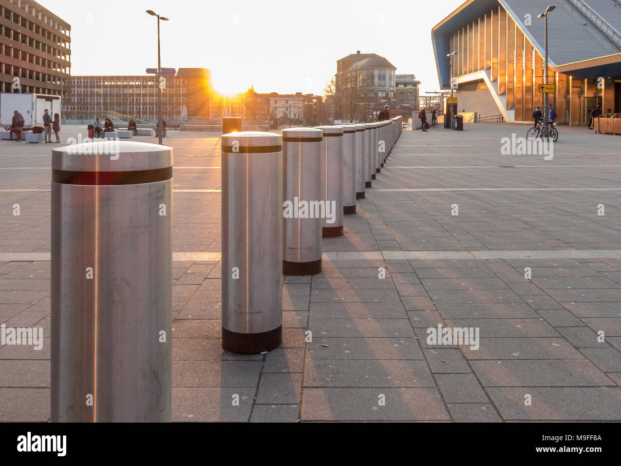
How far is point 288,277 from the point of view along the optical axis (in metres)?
5.64

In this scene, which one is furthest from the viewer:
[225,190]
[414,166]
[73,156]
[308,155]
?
[414,166]

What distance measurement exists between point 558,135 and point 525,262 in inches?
1286

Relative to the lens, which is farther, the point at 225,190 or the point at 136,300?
the point at 225,190

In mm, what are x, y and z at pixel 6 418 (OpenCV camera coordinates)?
(-1299, 794, 2951)

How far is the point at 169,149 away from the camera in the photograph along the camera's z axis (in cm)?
238

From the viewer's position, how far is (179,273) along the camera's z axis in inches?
226

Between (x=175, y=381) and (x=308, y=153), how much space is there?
2507 mm

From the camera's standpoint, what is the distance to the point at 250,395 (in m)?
3.21

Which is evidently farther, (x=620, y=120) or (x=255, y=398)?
(x=620, y=120)

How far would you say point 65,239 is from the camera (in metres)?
2.19

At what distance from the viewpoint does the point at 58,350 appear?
2278 millimetres

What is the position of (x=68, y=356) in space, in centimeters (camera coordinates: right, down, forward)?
(-79, 40, 226)

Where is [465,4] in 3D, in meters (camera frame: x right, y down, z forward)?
(16.78, -24.70, 74.65)

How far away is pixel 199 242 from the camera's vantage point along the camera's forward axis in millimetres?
7197

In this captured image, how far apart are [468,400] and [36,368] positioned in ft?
7.19

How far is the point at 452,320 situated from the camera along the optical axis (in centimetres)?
444

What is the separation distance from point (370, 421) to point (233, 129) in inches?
120

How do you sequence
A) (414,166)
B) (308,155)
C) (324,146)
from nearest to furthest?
(308,155) → (324,146) → (414,166)

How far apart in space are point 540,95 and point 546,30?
711 inches

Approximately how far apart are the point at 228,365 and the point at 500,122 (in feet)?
230

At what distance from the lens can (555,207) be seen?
9.74 meters
